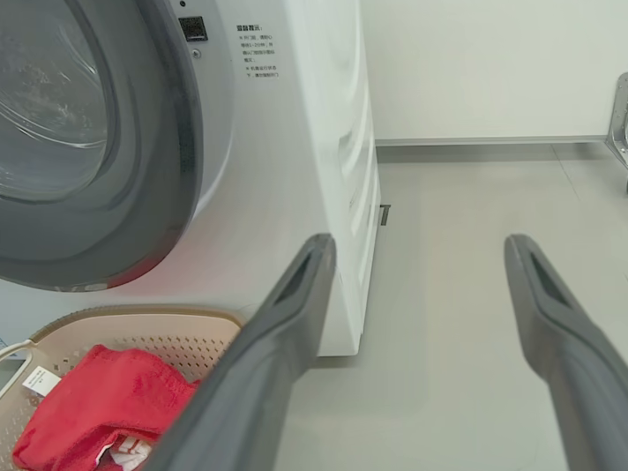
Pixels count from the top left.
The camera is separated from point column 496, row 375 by 21 inches.
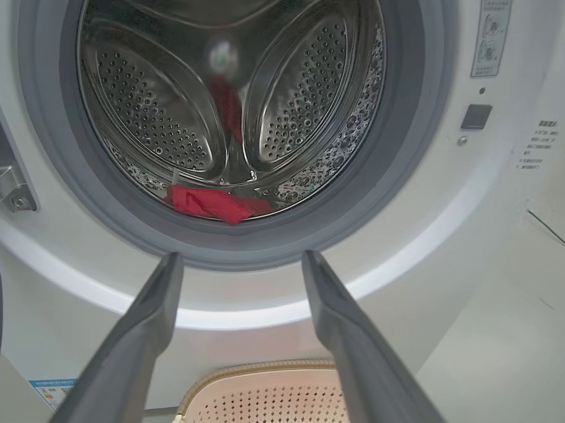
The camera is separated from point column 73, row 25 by 8 inches.
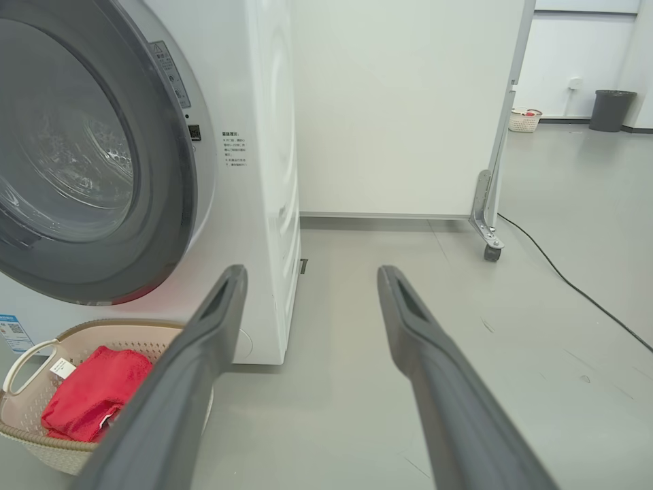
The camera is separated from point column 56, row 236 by 18 inches.
